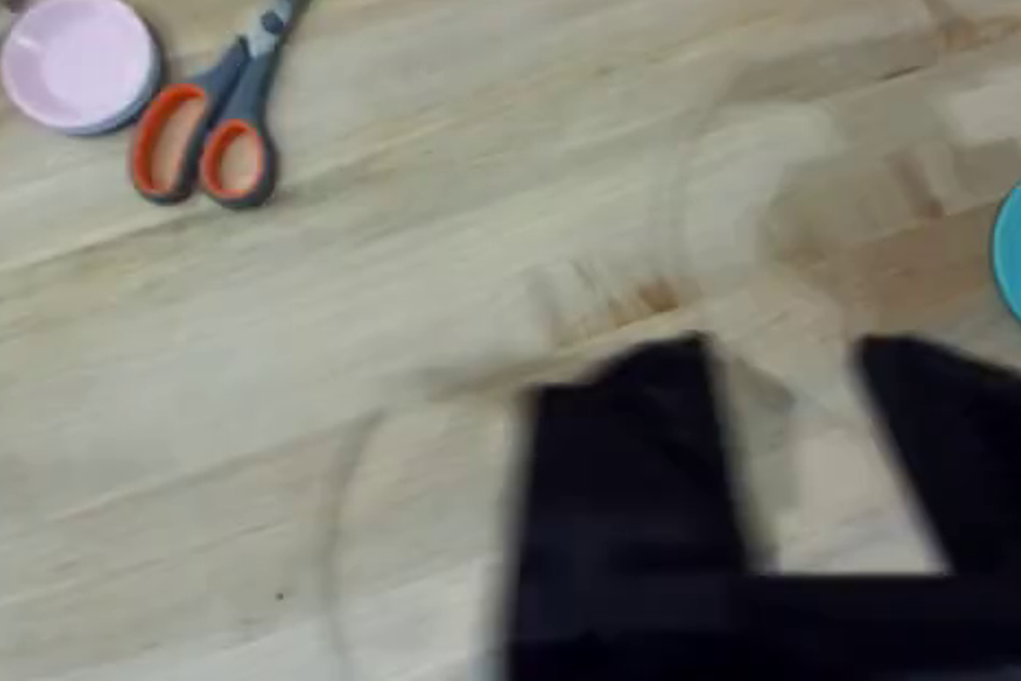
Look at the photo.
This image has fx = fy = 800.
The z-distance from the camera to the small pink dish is 445 mm.
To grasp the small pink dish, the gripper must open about 86 mm.
